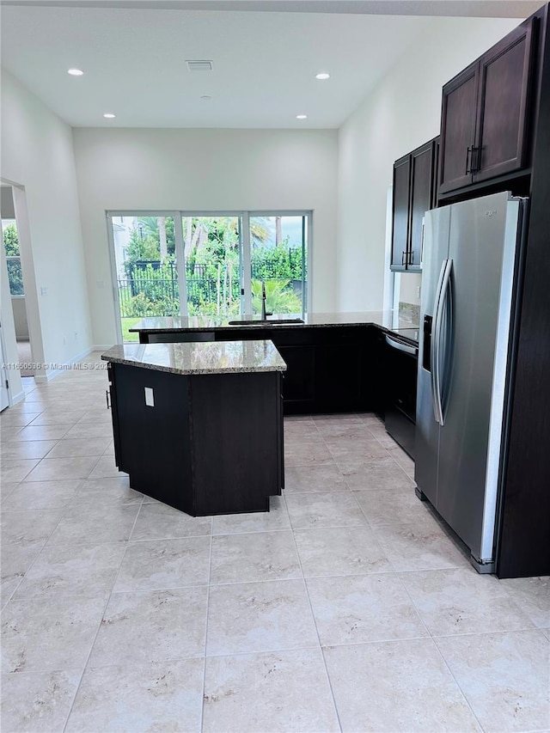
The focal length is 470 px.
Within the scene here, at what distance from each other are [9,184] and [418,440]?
496 cm

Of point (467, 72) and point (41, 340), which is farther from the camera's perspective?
point (41, 340)

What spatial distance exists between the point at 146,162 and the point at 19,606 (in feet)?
22.1

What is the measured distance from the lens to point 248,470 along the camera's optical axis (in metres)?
2.67

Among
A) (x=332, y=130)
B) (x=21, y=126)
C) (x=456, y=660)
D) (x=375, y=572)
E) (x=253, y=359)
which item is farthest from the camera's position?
(x=332, y=130)

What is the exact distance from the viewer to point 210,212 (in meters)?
7.52

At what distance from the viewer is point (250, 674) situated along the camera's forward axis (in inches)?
63.7

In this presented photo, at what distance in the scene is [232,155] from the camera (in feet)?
24.0

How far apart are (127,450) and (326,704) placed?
6.23ft

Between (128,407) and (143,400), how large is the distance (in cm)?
17

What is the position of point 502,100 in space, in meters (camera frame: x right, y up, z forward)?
(0.97, 1.13, 2.01)

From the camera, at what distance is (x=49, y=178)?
605 centimetres

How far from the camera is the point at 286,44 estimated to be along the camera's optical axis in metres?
4.30

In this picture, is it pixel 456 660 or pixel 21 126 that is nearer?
pixel 456 660

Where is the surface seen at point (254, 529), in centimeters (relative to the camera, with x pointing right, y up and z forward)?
(-11, -88, 254)

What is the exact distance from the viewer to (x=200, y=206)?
7.43m

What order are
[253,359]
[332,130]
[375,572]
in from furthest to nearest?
[332,130] > [253,359] > [375,572]

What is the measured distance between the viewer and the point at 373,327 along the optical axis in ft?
13.6

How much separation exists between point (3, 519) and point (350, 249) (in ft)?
18.5

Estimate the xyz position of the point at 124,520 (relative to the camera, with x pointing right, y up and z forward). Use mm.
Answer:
(-846, -862, 2645)

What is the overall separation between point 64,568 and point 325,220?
661 cm

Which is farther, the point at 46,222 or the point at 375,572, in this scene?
the point at 46,222

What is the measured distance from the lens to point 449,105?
2.55m
